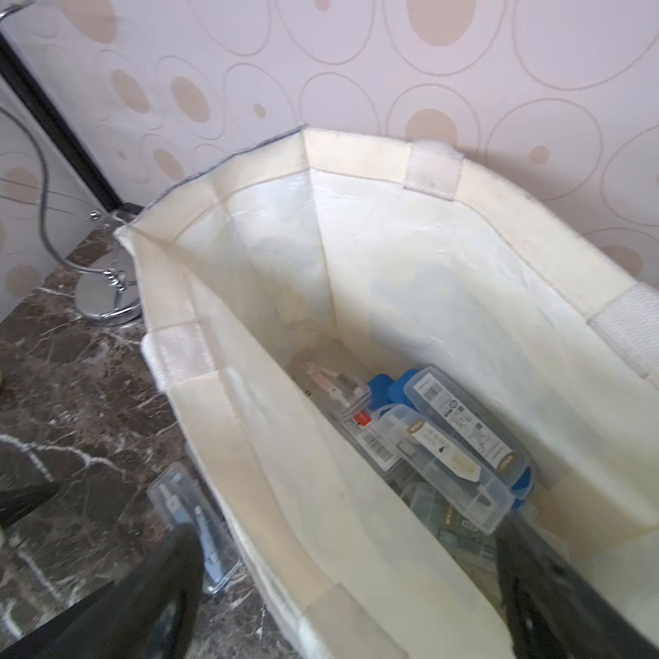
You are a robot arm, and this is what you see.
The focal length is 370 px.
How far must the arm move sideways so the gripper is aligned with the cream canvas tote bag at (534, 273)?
Right: 11.1 centimetres.

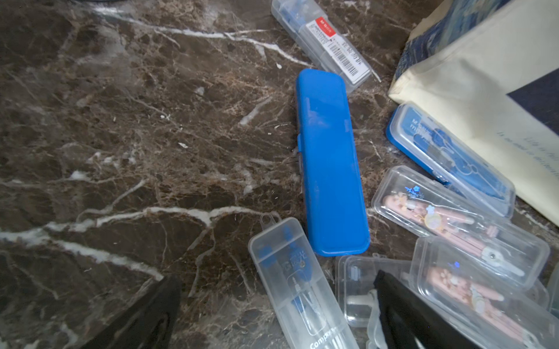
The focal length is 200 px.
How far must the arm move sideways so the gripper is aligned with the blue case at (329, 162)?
Right: 4.5 centimetres.

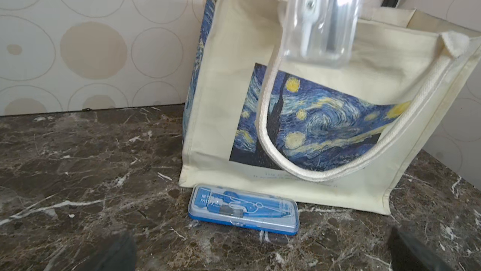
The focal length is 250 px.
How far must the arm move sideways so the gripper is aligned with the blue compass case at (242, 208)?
Left: 2.7 centimetres.

